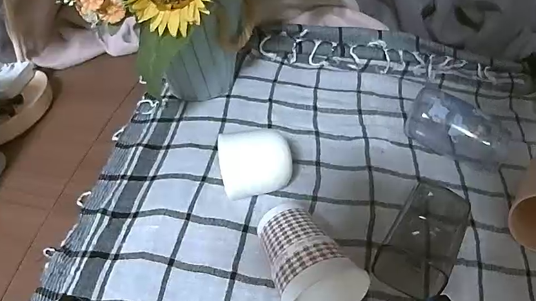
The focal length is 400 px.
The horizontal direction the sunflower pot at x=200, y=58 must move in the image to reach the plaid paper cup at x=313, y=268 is right.
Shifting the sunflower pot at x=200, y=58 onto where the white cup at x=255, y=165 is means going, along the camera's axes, 6.9 cm right, 14.2 cm down and 9.7 cm back.
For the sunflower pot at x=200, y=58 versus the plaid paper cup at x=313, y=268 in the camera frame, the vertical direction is up.
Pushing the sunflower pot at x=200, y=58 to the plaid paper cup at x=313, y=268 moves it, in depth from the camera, closer
